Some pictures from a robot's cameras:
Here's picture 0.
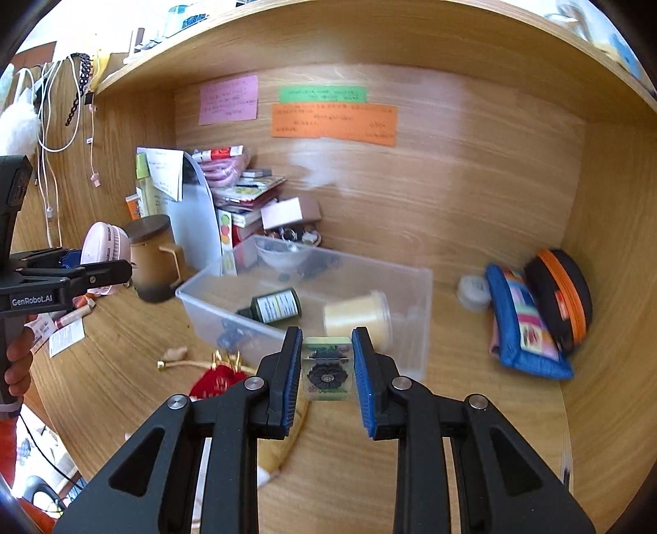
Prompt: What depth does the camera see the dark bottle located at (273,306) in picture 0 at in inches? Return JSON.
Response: {"answer_in": 11.2}

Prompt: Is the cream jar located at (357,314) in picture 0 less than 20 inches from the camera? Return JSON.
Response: {"answer": true}

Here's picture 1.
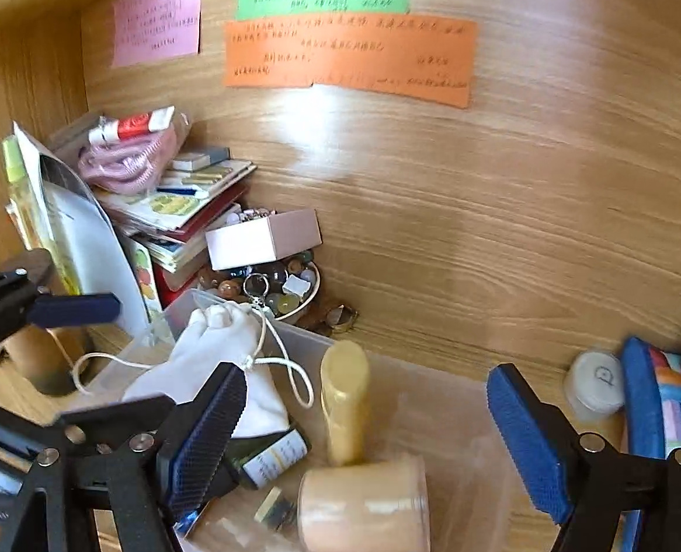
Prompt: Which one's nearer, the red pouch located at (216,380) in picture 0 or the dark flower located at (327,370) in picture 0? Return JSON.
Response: {"answer": "dark flower"}

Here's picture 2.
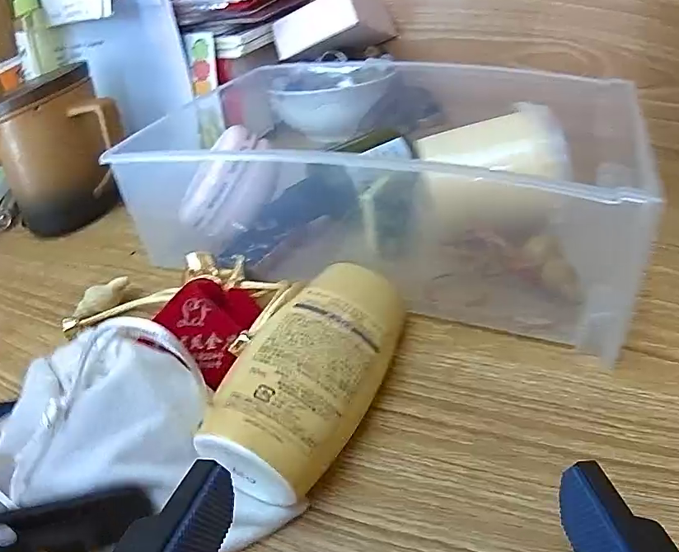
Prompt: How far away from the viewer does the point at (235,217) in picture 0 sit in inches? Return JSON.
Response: {"answer_in": 14.4}

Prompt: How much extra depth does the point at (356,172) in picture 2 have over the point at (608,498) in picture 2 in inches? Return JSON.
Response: {"answer_in": 4.1}

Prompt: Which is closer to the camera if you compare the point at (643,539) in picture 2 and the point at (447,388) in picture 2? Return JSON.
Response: {"answer": "point at (643,539) in picture 2"}

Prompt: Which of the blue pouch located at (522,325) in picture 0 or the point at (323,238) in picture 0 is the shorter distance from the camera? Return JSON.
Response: {"answer": "blue pouch located at (522,325) in picture 0"}

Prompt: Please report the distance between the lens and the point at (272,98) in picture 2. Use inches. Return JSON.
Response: {"answer_in": 14.4}

